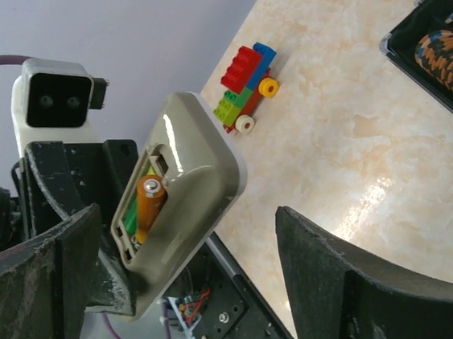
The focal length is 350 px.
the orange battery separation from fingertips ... 28mm
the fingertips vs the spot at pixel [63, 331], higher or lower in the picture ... higher
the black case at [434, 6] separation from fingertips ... 365mm
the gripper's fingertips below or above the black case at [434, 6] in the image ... below
